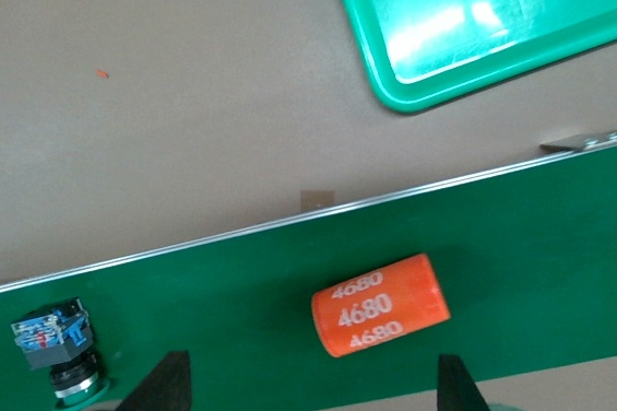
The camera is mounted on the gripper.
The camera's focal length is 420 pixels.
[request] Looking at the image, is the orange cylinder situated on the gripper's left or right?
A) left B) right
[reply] B)
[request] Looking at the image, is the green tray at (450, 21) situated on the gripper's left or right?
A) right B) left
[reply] A)
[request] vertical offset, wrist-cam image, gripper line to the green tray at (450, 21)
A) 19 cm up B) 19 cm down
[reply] A)
